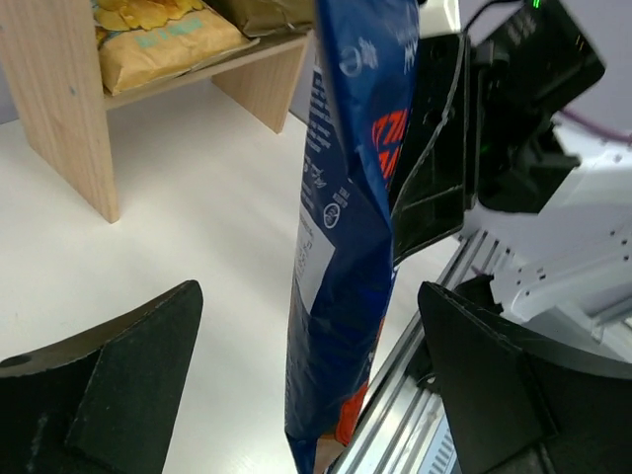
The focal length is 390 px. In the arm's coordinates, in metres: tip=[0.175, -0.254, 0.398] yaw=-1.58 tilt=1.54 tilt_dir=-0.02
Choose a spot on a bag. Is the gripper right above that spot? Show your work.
Bag: at (365, 54)
Going straight down, the gripper lands at: (210, 456)
Error right in the image: about -0.013 m, after correcting for the viewing angle (in raw pixels, the point is right of the landing spot)
Error up in the image: about 0.016 m
Image right, in the arm's axes = (cos(yaw), sin(yaw)) = (cos(-1.58), sin(-1.58)) = (-0.009, -1.000)
Image up, in the arm's axes = (-sin(yaw), cos(yaw)) = (1.000, -0.009)
Move = error right * image right + error up * image up = -0.013 * (-0.009, -1.000) + 0.016 * (1.000, -0.009) = (0.016, 0.013) m
Target = tip + move = (0.175, -0.254) + (0.016, 0.013) = (0.191, -0.241) m
Length of the move = sqrt(0.016^2 + 0.013^2) = 0.021 m
Lined up (within 0.02 m)? 0.021 >= 0.02, so no
